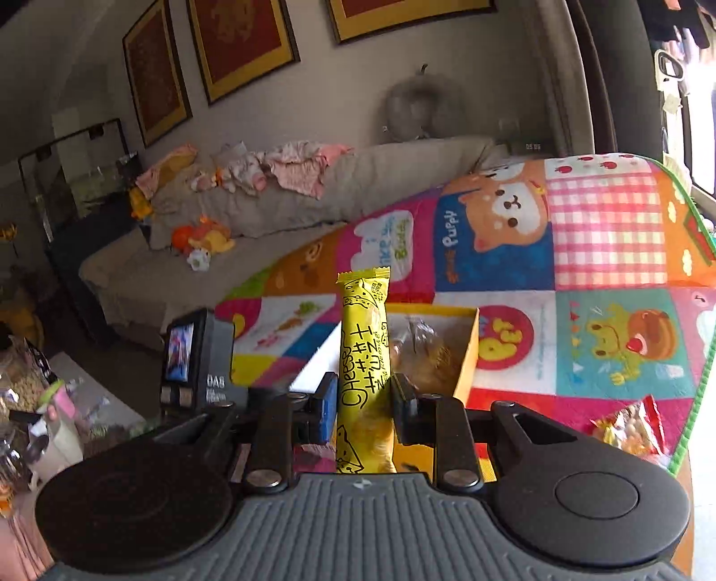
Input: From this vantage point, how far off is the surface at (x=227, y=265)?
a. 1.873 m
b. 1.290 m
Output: b.
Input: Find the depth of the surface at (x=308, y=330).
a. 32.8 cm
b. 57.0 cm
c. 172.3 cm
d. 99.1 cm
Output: b.
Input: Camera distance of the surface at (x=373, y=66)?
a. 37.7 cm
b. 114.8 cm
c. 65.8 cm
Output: b.
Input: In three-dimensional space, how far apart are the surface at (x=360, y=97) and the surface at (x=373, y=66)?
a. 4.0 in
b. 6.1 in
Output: b.
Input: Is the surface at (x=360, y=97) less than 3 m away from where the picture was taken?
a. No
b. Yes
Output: b.
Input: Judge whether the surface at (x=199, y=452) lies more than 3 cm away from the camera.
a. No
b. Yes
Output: b.
